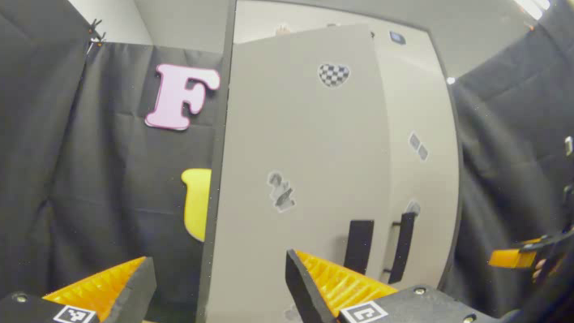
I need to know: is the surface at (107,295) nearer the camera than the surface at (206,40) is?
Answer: yes
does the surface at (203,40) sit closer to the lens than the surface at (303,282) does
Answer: no
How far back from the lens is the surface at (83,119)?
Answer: Maybe 80.9 cm.
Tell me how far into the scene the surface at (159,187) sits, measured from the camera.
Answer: 90.3 cm.
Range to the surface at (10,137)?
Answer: About 46.6 cm from the camera.
